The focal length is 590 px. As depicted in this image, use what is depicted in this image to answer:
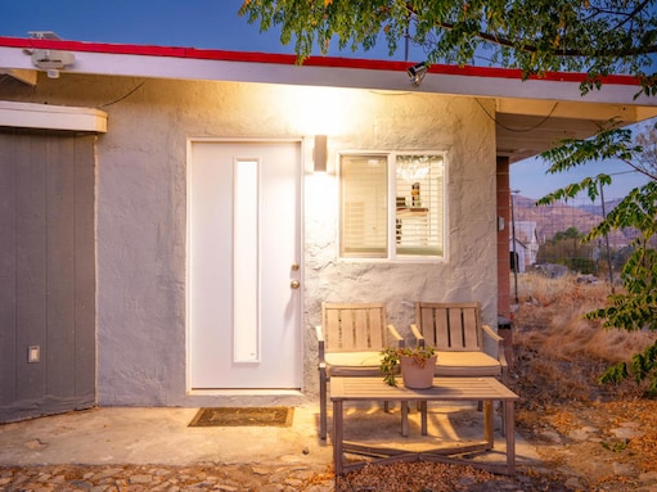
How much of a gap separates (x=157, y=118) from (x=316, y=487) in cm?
340

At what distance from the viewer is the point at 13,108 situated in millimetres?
4609

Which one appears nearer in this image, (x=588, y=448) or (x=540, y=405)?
(x=588, y=448)

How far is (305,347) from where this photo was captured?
527 cm

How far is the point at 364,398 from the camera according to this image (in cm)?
376

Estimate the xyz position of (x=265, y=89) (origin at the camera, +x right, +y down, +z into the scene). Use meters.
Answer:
(-0.57, -1.41, 5.25)

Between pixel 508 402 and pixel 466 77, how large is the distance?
2608 mm

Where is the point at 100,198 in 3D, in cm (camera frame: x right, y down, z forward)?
(-203, -42, 516)

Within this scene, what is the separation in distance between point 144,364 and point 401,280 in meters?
2.42

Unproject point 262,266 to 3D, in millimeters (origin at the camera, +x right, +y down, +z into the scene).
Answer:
(-605, 189, 5374)

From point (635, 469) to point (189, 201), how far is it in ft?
13.2

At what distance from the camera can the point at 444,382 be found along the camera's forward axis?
13.9 ft

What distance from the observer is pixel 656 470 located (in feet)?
12.9

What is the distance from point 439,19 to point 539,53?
0.75m

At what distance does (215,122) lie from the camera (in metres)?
5.22

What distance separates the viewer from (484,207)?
5.38 meters

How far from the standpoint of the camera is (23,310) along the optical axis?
475cm

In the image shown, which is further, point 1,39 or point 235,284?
point 235,284

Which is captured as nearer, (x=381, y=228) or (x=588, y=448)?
(x=588, y=448)

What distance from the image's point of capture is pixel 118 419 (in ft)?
15.9

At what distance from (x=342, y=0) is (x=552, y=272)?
42.8 feet
